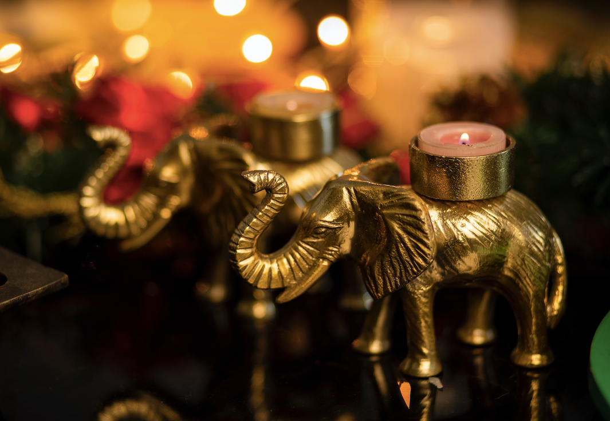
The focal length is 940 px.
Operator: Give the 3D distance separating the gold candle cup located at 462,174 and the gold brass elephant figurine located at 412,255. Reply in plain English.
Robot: The vector from the gold candle cup located at 462,174 to the gold brass elephant figurine located at 412,255 has a length of 1.6 in.
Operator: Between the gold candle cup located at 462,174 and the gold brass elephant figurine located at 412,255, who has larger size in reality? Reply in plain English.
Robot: Size-wise, of the gold candle cup located at 462,174 and the gold brass elephant figurine located at 412,255, the bigger one is the gold brass elephant figurine.
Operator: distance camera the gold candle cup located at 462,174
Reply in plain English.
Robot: The distance from the camera to the gold candle cup located at 462,174 comes out to 15.5 in.
